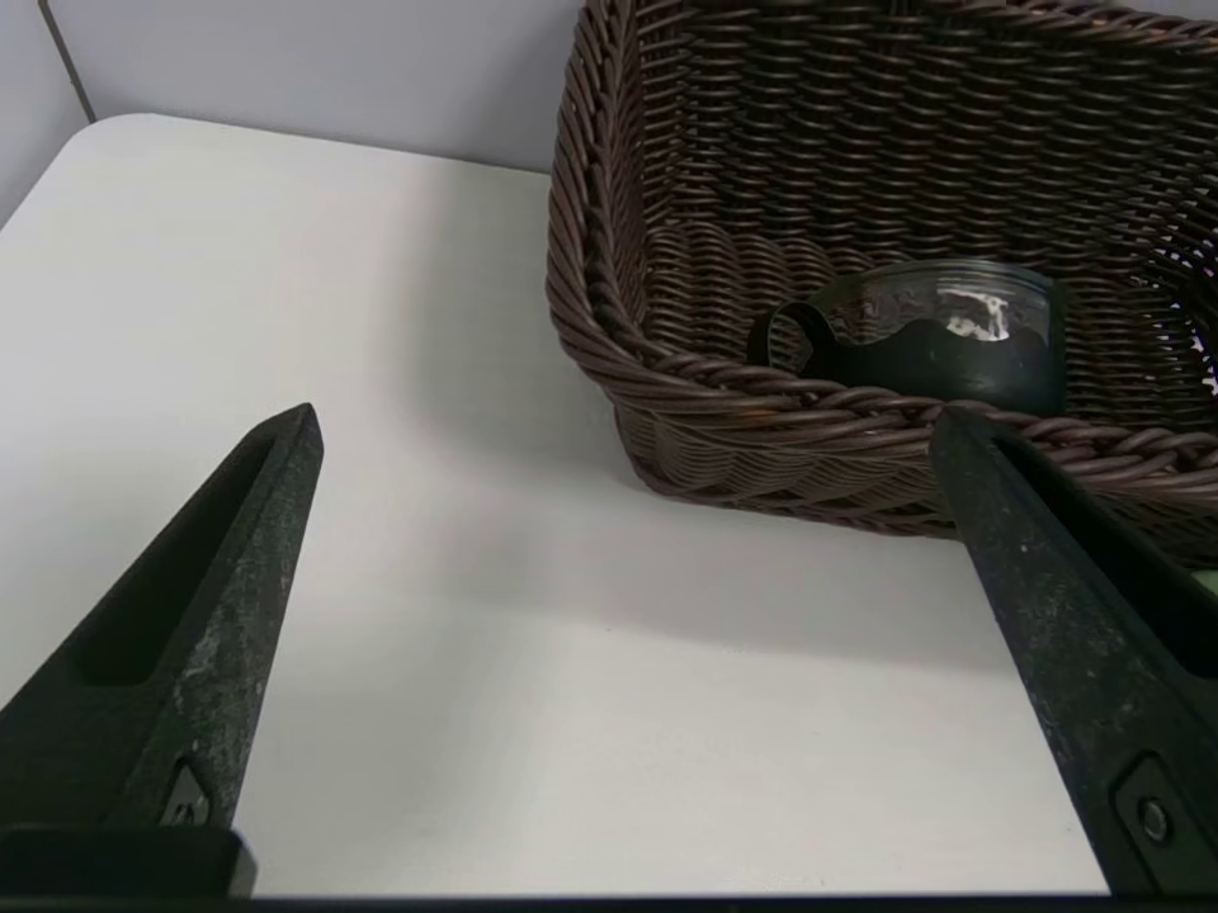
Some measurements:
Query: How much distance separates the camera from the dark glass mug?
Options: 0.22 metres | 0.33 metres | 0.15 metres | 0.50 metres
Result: 0.22 metres
